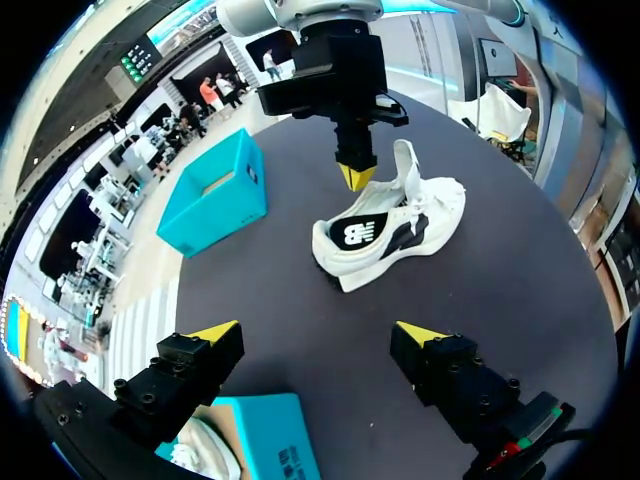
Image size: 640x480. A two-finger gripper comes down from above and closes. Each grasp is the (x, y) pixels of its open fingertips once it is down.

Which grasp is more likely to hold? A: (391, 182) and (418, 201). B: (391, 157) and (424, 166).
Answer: A

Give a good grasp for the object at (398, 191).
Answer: [[390, 166], [423, 157]]

